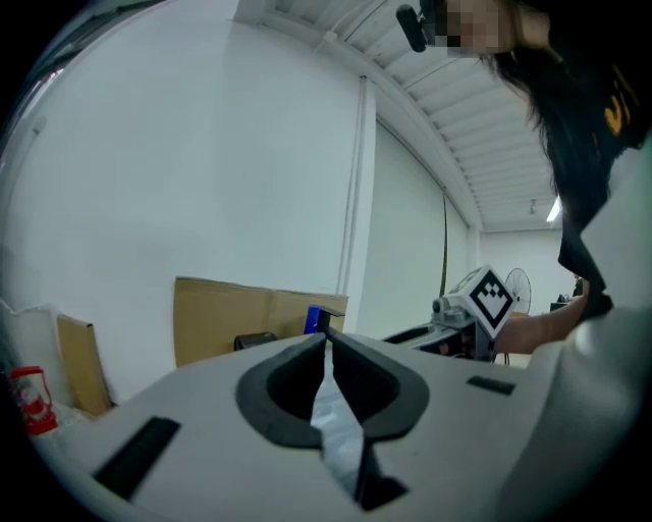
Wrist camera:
nearer the camera, point x=392, y=170 or point x=287, y=293: point x=287, y=293
point x=220, y=275 distance to camera: 41 cm
point x=332, y=297 depth estimate: 58 cm
sensor-to-point x=390, y=285 distance: 110 cm
